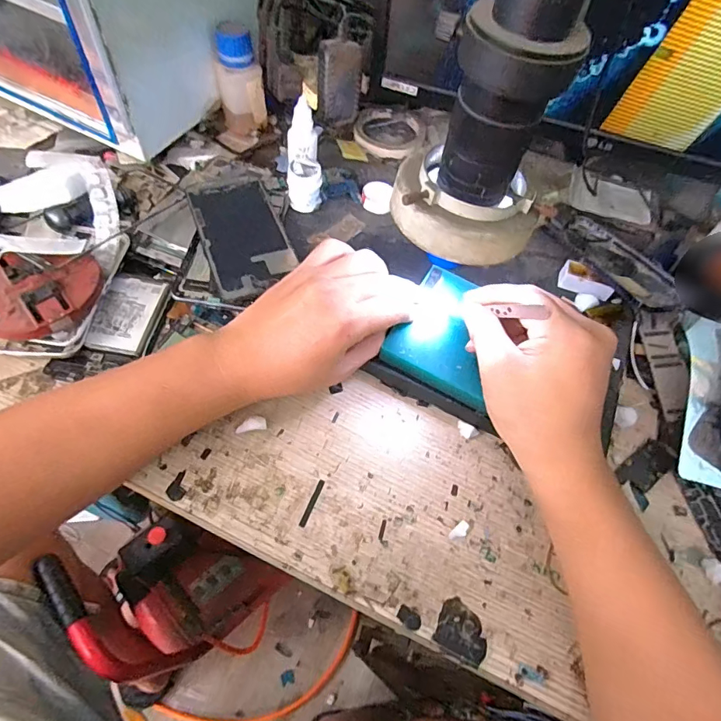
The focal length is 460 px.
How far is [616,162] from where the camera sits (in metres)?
0.54

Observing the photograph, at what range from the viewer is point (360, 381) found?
0.39 meters

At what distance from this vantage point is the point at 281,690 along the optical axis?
2.873ft

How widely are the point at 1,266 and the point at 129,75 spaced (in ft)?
0.67

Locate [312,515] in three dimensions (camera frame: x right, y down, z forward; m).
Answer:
(-0.035, 0.112, 0.329)

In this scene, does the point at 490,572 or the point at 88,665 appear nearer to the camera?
the point at 490,572

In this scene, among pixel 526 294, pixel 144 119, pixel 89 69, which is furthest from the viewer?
pixel 144 119

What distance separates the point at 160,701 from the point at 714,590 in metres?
0.93

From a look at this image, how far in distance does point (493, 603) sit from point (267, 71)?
536mm

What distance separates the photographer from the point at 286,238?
16.51 inches

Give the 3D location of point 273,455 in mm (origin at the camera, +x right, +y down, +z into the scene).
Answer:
(-66, 73, 349)

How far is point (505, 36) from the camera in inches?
8.24

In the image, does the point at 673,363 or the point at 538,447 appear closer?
the point at 538,447

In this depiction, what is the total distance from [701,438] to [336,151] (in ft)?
1.45

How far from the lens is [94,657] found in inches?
19.25

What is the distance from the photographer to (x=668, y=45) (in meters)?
0.39

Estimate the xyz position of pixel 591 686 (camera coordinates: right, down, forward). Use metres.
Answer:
(0.135, 0.190, 0.266)

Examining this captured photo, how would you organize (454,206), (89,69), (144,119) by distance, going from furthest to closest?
(144,119) → (89,69) → (454,206)

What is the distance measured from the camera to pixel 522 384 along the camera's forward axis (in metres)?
0.28

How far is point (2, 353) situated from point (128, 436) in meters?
0.16

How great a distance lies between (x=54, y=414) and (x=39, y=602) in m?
0.34

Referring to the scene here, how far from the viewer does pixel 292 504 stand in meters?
0.33

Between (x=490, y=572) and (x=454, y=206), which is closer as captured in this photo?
(x=454, y=206)
